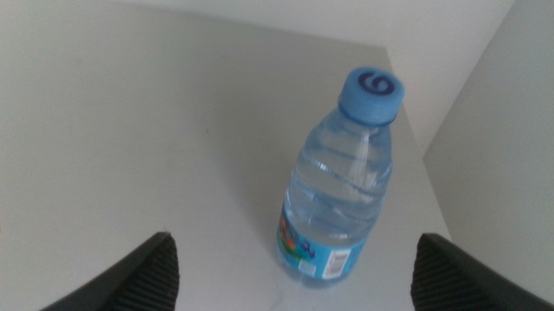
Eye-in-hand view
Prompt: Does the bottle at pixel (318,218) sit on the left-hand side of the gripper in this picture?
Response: nope

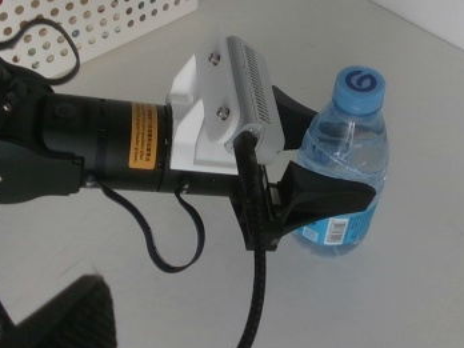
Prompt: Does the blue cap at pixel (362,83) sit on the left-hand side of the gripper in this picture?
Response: nope

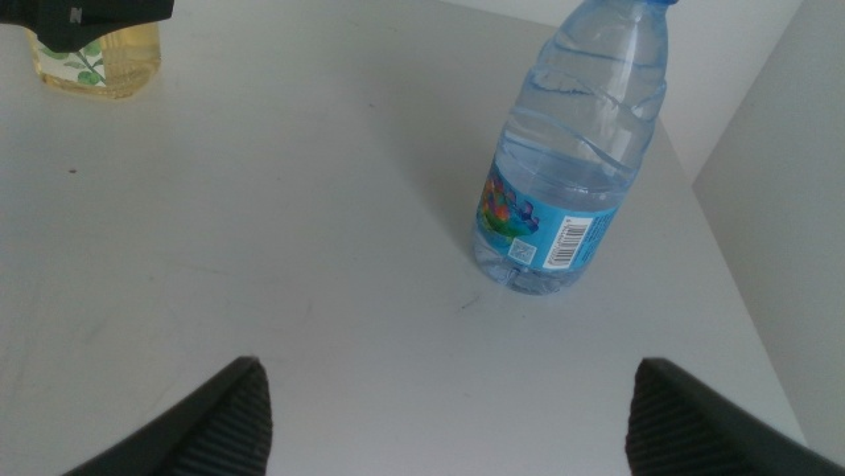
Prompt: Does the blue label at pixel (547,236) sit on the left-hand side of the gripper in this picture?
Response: nope

